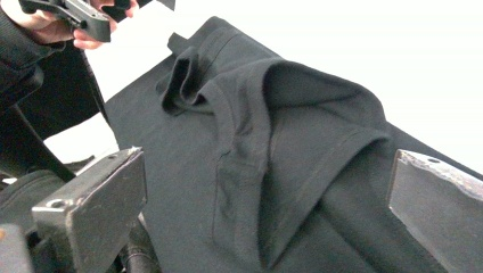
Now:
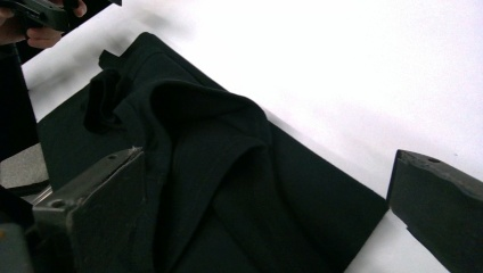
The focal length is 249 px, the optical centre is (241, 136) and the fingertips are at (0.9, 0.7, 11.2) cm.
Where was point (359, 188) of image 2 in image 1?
out of view
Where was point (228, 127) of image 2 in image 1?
[333, 116]
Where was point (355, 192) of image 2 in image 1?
out of view
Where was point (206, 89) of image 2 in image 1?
[319, 72]
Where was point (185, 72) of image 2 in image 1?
[271, 54]
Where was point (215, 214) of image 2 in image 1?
[323, 208]
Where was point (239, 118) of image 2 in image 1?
[347, 107]
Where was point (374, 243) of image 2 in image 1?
out of view
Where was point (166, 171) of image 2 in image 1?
[266, 158]
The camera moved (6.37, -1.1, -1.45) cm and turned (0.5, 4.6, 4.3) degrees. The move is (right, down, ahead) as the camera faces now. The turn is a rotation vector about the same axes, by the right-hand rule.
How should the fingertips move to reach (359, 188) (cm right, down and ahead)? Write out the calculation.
Same point in image 1: out of view, so can't triangulate
Depth by eye ≈ 15.9 cm
Right of the camera = (x - centre x) × depth / focal length = (359 - 241) × 15.9 / 249 = 7.5 cm
Down from the camera = (y - centre y) × depth / focal length = (188 - 136) × 15.9 / 249 = 3.3 cm
From the fingertips = (right, down, depth) - fingertips = (7.5, 3.3, 15.9) - (0.9, 0.7, 11.2) = (6.6, 2.6, 4.7) cm
Between the fingers? no
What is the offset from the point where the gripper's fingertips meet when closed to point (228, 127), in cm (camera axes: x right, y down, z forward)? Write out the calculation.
Same point in image 1: (333, 116)
Lens distortion: small
Without the rotation = (333, 116) rotated by (-0.5, -4.6, -4.3) degrees = (309, 113)
Parallax in x = 309 - 228 = 81 px
Pixels from centre = 309 - 241 = 68 px
Depth = (focal length × move right - pixels from centre × move ahead) / parallax = (249 × 6.37 - 68 × (-1.45)) / 81 = (1586.13 - (-98.6)) / 81 = 1684.73 / 81 = 20.8 cm
Right of the camera = (x - centre x) × depth / focal length = (228 - 241) × 20.8 / 249 = -1.1 cm
Down from the camera = (y - centre y) × depth / focal length = (127 - 136) × 20.8 / 249 = -0.8 cm
From the fingertips = (right, down, depth) - fingertips = (-1.1, -0.8, 20.8) - (0.9, 0.7, 11.2) = (-2.0, -1.5, 9.6) cm
Between the fingers? no
